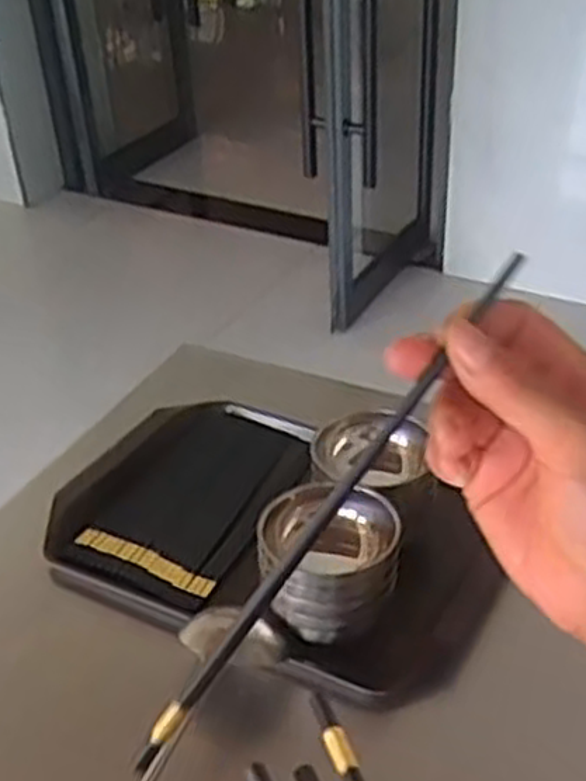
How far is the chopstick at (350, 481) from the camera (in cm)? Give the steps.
Endpoints: (515, 254), (137, 767)
Physical size ≈ 25.1 cm
Size in the image = √((515 − 137)² + (767 − 254)²) = 637 px
Focal length ≈ 970 px
Distance = focal length × physical size ÷ size in the image = 970 × 25.1 ÷ 637 = 38.2 cm
